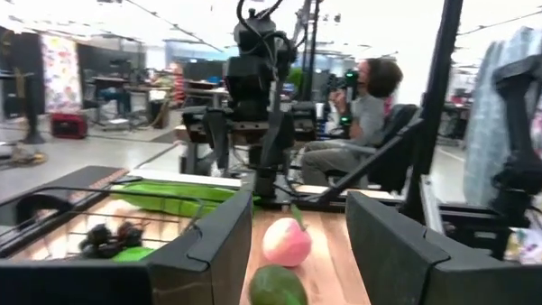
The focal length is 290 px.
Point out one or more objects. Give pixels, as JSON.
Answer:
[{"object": "seated person", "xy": [362, 124]}]

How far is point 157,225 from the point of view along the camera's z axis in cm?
58.2

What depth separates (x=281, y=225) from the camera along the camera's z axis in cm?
48.0

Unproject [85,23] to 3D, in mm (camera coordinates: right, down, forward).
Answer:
(-3135, -2186, 4960)

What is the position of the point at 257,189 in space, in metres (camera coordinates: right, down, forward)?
(-0.032, 0.087, 0.701)

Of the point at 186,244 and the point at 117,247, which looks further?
the point at 117,247

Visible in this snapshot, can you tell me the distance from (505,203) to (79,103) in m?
5.938

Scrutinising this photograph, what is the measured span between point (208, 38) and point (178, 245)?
558.0 centimetres

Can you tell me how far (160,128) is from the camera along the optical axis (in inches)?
213.97

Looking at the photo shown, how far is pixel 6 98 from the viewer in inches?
145.85

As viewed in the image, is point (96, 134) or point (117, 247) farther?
point (96, 134)

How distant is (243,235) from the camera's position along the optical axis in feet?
0.285

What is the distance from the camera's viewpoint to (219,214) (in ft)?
0.271

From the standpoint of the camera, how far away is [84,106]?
16.756 feet

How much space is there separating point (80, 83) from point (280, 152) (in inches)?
229.76

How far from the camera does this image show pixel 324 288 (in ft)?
1.429

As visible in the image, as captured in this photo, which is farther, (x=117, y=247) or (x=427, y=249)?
(x=117, y=247)

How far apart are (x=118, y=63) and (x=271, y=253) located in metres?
5.639
